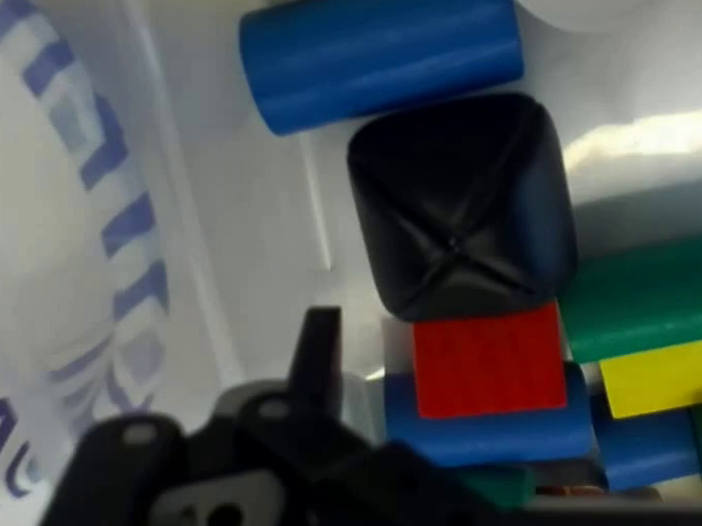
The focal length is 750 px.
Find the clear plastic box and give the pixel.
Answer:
(272, 228)

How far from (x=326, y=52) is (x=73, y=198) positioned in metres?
0.060

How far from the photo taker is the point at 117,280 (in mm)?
156

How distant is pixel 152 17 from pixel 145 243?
70 millimetres

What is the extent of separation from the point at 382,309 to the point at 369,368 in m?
0.024

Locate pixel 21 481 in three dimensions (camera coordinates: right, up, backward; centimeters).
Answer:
(-8.0, -5.3, -19.1)

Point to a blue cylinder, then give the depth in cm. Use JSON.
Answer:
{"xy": [383, 43], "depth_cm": 16.2}

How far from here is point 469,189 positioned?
0.545ft

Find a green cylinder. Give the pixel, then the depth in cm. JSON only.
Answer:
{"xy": [684, 288], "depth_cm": 19.8}

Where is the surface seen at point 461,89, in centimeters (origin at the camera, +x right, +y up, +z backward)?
(2.5, 3.9, -16.9)

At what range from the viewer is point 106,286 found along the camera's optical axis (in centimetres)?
15.8

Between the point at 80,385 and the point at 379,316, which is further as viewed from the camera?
the point at 379,316

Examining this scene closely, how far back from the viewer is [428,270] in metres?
0.173

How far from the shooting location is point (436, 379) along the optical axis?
209 millimetres

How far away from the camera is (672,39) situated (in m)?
0.186

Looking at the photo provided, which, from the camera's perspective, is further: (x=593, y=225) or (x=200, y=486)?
(x=593, y=225)

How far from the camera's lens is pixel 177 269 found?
0.684 feet

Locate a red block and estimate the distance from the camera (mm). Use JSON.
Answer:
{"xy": [488, 361], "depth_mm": 206}

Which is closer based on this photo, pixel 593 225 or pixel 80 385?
pixel 80 385

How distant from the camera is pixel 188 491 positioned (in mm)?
110

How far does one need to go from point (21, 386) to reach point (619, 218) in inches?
6.66
